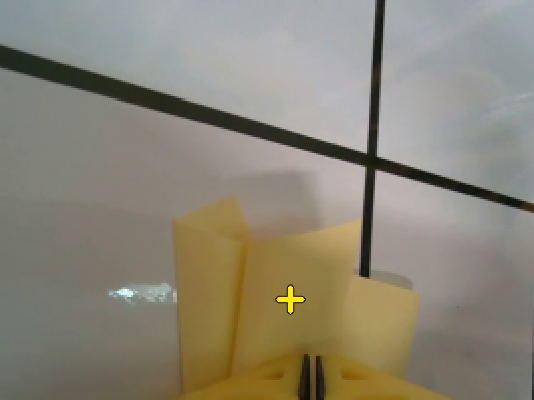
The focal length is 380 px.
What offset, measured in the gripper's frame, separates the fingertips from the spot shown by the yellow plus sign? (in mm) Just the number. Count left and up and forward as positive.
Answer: [6, 16, 8]
